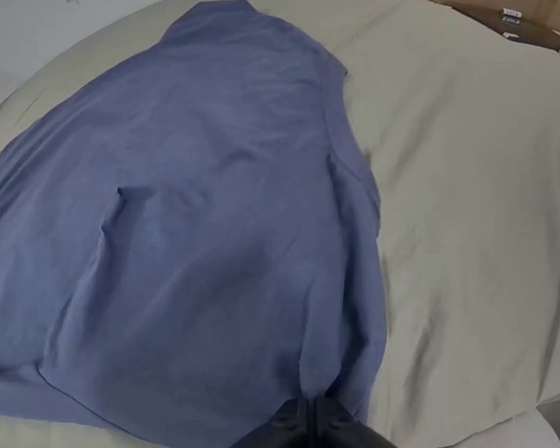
camera to the point at [541, 314] distance pls
Round it. -> Around 12 centimeters.
Please tell me the depth of the point at [109, 274] as seen from the camera. Round it. -> Around 19 centimeters.
Give me the depth of the point at [529, 389]. Round it. -> Around 11 centimeters.
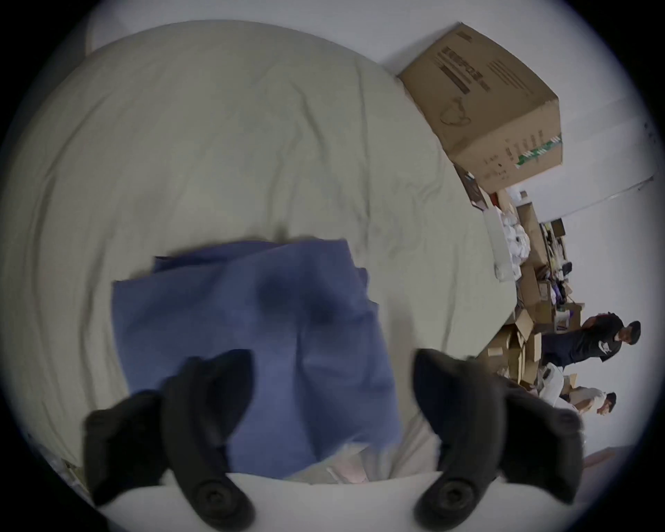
camera to the point at [241, 198] distance pls
Round it. -> Around 17 centimeters.
Please tell me the depth of the point at [349, 180] as seen from the camera. Round it. -> Around 25 centimeters.
Give me the depth of the point at [277, 320]. Round it. -> Around 16 centimeters.
